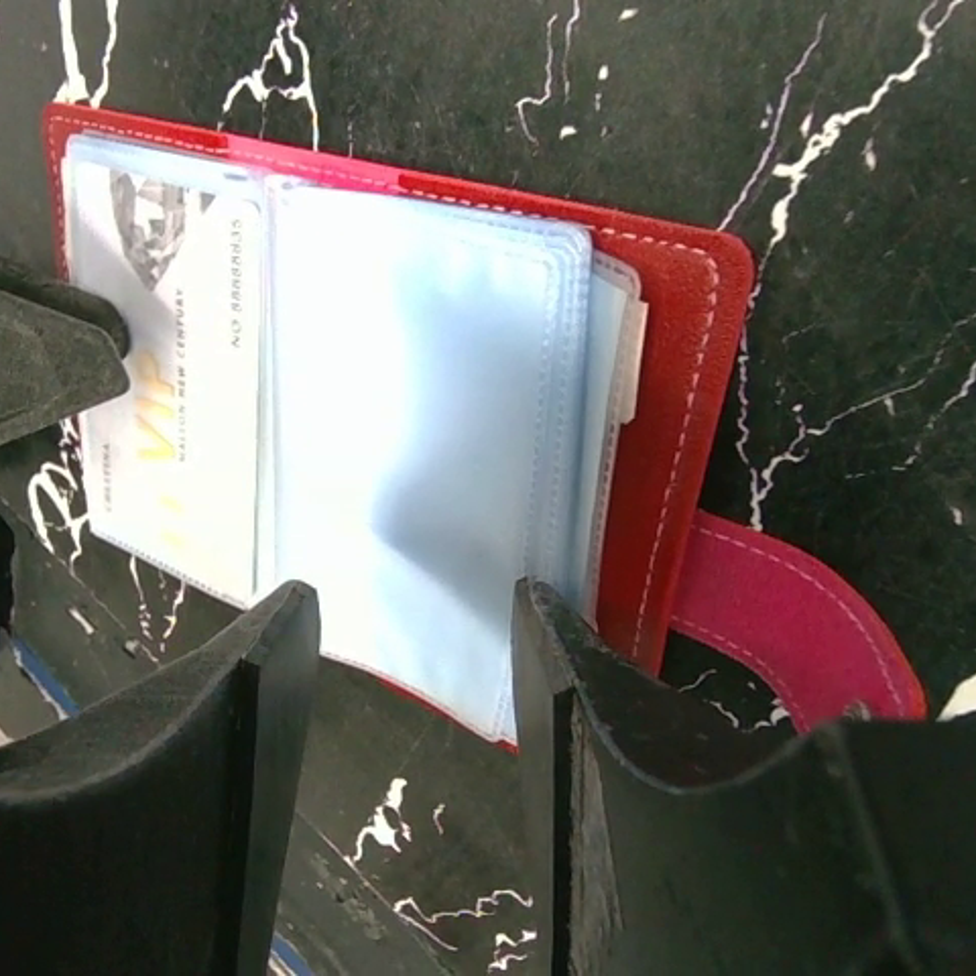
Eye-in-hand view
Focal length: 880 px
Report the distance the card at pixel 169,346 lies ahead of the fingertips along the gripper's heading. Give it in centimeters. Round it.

6

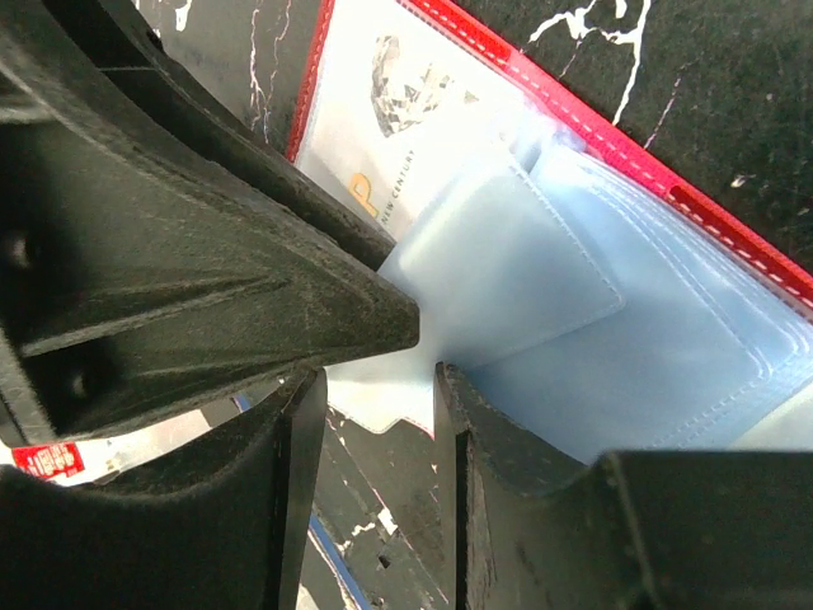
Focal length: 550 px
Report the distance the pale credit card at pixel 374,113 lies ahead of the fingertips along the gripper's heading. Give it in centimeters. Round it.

5

